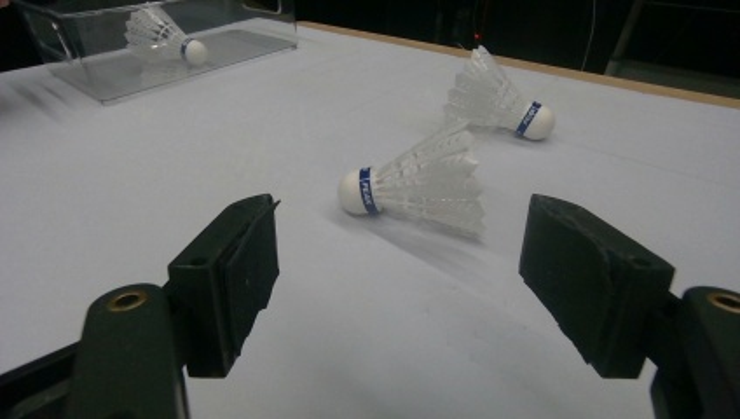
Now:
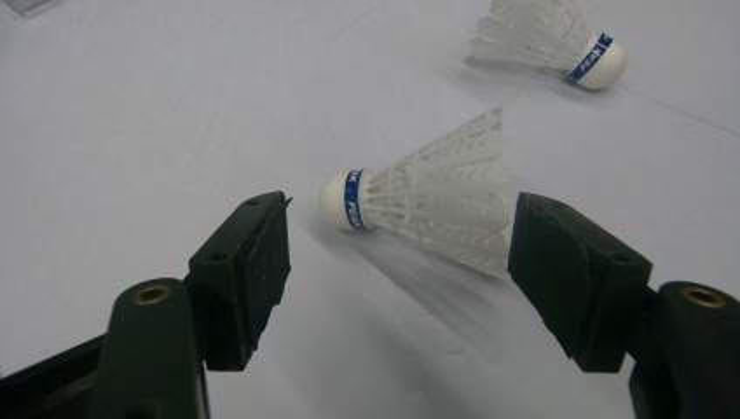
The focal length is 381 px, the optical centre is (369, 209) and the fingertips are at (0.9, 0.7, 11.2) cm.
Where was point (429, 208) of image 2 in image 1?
[423, 189]
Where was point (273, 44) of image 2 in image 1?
[297, 119]
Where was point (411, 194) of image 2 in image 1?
[408, 181]
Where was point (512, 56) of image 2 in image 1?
[474, 118]
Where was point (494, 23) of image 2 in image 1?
[459, 93]
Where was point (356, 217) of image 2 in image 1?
[369, 196]
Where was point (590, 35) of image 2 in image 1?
[526, 103]
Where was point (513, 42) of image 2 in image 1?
[474, 107]
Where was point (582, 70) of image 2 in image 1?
[524, 124]
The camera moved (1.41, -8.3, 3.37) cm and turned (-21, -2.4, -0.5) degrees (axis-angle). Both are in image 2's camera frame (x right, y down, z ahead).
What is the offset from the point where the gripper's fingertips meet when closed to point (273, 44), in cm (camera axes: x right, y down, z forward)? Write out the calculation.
In image 1: (297, 119)
Lens distortion: small
Corrected for the turn = (297, 119) rotated by (21, 2.4, 0.5) degrees = (304, -50)
Disparity in y = -50 − 44 = -94 px
Pixels from centre = -50 − 209 = -259 px
Depth = (focal length × move down − pixels from centre × move ahead) ÷ disparity = (381 × (-8.3) − (-259) × 3.37) ÷ (-94) = (-3162.3 − (-872.83)) ÷ (-94) = -2289.47 ÷ (-94) = 24.4 cm
Right of the camera = (x − centre x) × depth ÷ focal length = (273 − 369) × 24.4 ÷ 381 = -6.1 cm
Down from the camera = (y − centre y) × depth ÷ focal length = (44 − 209) × 24.4 ÷ 381 = -10.6 cm
From the fingertips = (right, down, depth) − fingertips = (-6.1, -10.6, 24.4) − (0.9, 0.7, 11.2) = (-7.0, -11.3, 13.2) cm
Between the fingers? no
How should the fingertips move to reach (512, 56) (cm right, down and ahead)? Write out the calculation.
In image 1: (474, 118)
Lens distortion: small
Corrected for the turn = (474, 118) rotated by (21, 2.4, 0.5) degrees = (514, -54)
Disparity in y = -54 − 56 = -110 px
Pixels from centre = -54 − 209 = -263 px
Depth = (focal length × move down − pixels from centre × move ahead) ÷ disparity = (381 × (-8.3) − (-263) × 3.37) ÷ (-110) = (-3162.3 − (-886.31)) ÷ (-110) = -2275.99 ÷ (-110) = 20.7 cm
Right of the camera = (x − centre x) × depth ÷ focal length = (512 − 369) × 20.7 ÷ 381 = 7.8 cm
Down from the camera = (y − centre y) × depth ÷ focal length = (56 − 209) × 20.7 ÷ 381 = -8.3 cm
From the fingertips = (right, down, depth) − fingertips = (7.8, -8.3, 20.7) − (0.9, 0.7, 11.2) = (6.9, -9.0, 9.5) cm
Between the fingers? no
